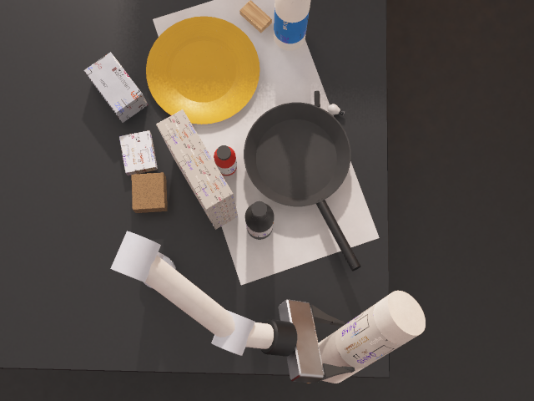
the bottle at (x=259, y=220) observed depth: 4.4 feet
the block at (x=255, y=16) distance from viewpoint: 5.3 feet
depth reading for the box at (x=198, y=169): 4.2 feet
